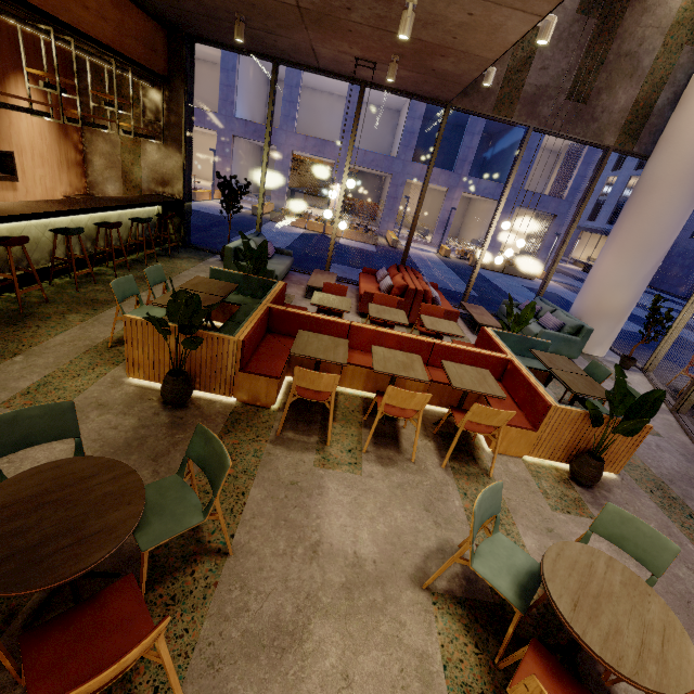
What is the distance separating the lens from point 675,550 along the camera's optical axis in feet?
7.68

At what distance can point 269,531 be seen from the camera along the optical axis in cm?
271

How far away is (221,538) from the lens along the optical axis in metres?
2.58

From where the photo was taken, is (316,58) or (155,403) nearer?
(155,403)

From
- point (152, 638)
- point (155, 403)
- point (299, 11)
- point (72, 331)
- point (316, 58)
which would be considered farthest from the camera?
point (316, 58)

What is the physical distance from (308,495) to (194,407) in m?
1.64

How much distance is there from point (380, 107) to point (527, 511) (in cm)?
3321

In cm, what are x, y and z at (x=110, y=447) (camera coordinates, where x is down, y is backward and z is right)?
(89, -309, -211)

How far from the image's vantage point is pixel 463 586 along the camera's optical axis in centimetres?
266

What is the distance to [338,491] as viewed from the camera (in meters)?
3.20

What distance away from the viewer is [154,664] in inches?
74.5

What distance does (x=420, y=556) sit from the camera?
280 centimetres

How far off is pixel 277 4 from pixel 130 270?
17.1ft

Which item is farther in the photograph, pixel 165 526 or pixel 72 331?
pixel 72 331

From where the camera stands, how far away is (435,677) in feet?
6.93

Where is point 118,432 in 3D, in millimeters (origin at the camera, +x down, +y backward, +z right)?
(801, -3266, -2148)

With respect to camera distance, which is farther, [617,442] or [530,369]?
[530,369]

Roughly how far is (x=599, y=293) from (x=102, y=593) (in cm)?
1009

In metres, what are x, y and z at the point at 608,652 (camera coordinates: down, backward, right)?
(1.51, -1.71, 1.29)

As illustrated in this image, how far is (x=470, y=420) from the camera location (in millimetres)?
3656

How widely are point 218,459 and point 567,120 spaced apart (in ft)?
33.2

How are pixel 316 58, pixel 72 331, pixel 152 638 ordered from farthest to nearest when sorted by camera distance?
pixel 316 58, pixel 72 331, pixel 152 638

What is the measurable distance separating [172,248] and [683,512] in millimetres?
10799
